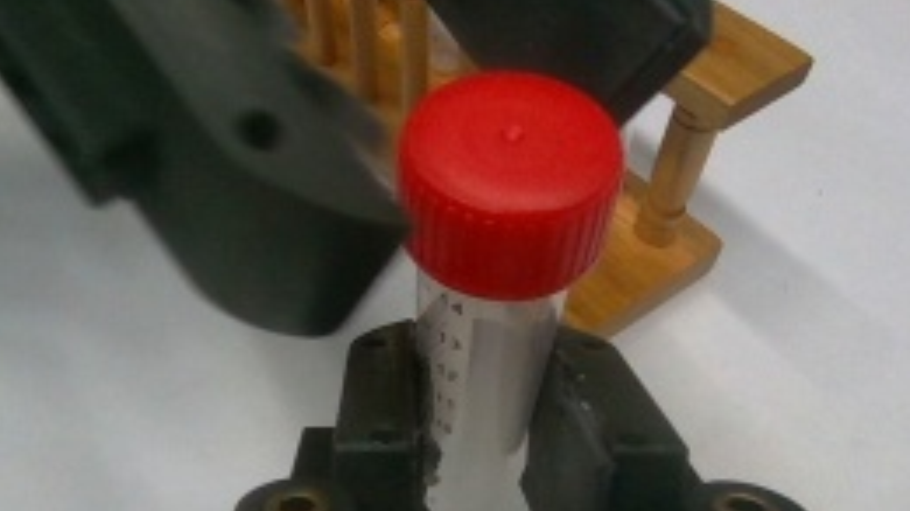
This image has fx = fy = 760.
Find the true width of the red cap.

1.6 cm.

